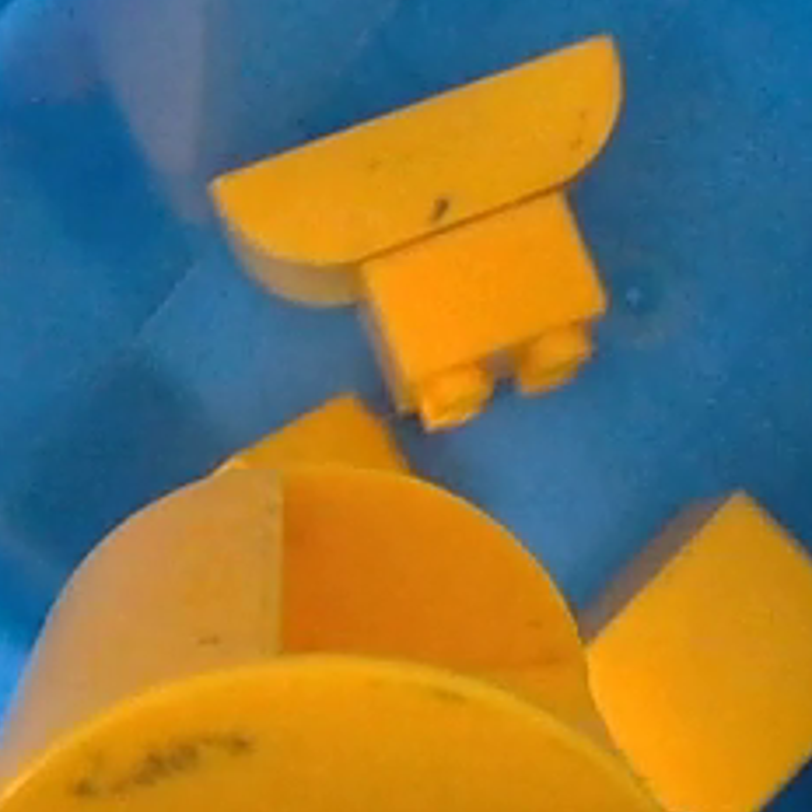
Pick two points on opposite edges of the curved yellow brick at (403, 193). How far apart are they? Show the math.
True size ≈ 5.9 cm
Edge pixels: (242, 254), (619, 113)
Apparent size = sqrt((619 - 242)^2 + (254 - 113)^2) = 403 px
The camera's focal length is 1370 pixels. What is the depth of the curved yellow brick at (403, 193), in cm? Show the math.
Depth = focal length * true size / apparent size = 1370 * 5.9 / 403 = 20.1 cm
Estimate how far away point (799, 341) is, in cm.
22.7
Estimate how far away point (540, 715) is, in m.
0.061
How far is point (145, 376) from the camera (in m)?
0.229
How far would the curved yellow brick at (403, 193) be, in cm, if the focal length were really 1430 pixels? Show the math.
Depth = focal length * true size / apparent size = 1430 * 5.9 / 403 = 20.9 cm
